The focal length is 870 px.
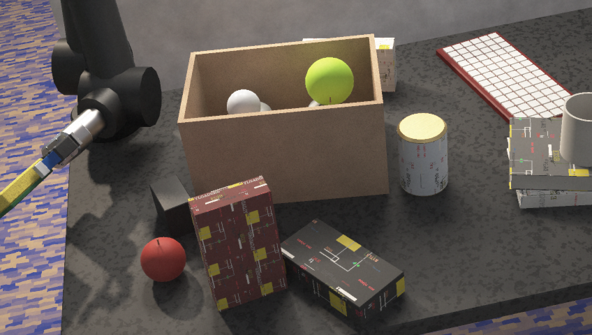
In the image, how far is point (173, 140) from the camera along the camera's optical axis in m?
1.53

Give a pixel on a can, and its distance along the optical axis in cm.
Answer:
(422, 154), 128.2 cm

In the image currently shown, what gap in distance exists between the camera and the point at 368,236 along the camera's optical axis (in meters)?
1.28

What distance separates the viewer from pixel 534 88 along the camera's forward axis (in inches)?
59.01

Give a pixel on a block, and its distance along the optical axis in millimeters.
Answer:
(172, 206), 1297 millimeters

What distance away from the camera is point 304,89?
4.798 feet

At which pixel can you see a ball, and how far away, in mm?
(243,102), 1353 mm

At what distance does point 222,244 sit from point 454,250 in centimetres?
33.9

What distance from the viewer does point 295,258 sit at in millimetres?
1210

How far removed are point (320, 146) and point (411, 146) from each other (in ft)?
0.44

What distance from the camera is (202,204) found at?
110.7 centimetres

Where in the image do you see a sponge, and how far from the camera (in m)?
(19, 188), 1.259 m

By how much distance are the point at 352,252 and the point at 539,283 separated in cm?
25.4

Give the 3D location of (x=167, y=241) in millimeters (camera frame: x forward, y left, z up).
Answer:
(1240, 183, -105)

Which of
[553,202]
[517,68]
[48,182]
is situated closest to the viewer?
[553,202]

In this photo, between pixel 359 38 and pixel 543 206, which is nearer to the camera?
pixel 543 206

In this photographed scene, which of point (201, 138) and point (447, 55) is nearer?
point (201, 138)

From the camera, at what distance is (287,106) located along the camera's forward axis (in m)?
1.48

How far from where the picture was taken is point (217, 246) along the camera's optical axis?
1132 mm

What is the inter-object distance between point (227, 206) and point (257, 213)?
0.149 feet

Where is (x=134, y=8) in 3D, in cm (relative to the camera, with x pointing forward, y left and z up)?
(174.7, 32.4, 32.0)
